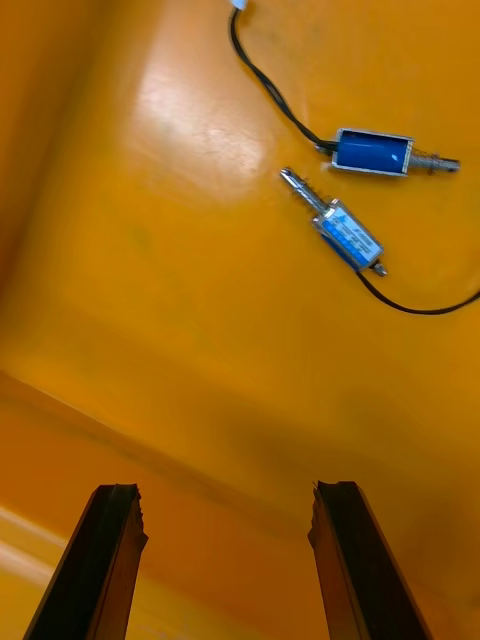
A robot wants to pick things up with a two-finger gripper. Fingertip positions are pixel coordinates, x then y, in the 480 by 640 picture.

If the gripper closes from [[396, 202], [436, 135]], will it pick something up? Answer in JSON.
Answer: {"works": true}

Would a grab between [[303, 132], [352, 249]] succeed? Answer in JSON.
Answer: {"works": false, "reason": "finger_hits_object"}

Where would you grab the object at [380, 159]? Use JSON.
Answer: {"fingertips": [[358, 88], [402, 212]]}

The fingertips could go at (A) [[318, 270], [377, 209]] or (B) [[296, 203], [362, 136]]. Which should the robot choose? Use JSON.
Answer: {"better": "A", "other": "slips"}

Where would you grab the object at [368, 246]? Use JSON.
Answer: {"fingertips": [[308, 260], [375, 202]]}

